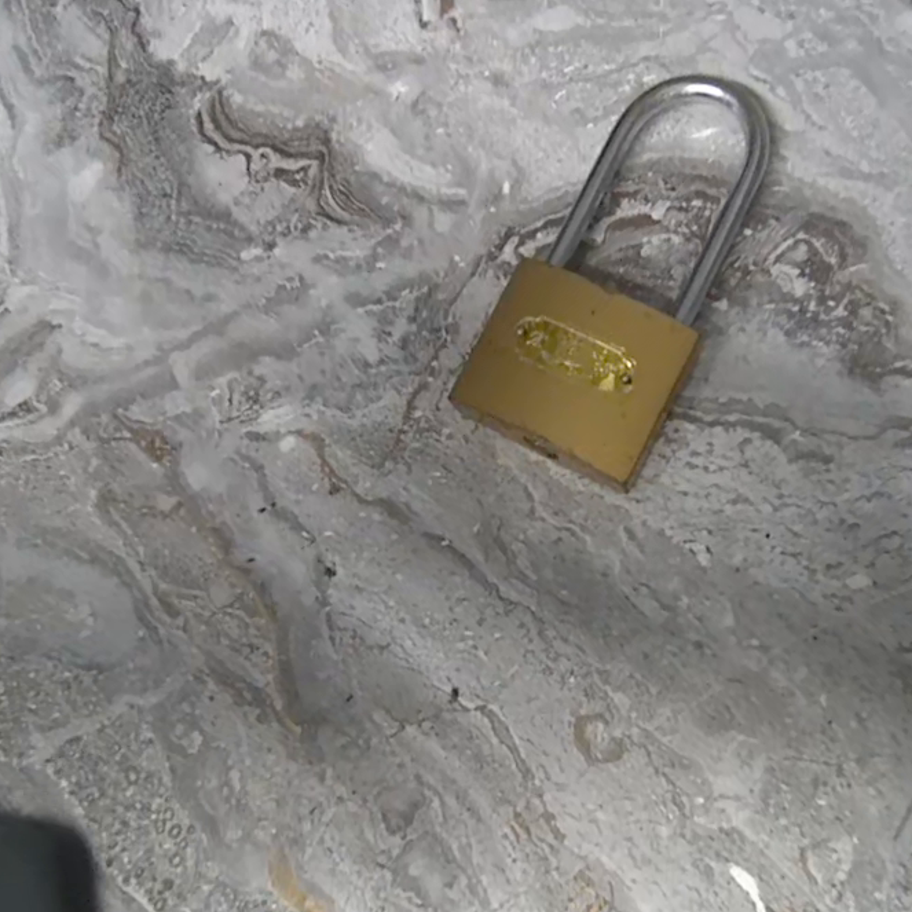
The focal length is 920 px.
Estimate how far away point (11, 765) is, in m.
0.28
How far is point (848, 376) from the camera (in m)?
0.25
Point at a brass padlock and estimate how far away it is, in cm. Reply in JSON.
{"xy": [578, 366], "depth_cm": 25.0}
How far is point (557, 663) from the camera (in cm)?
25.1
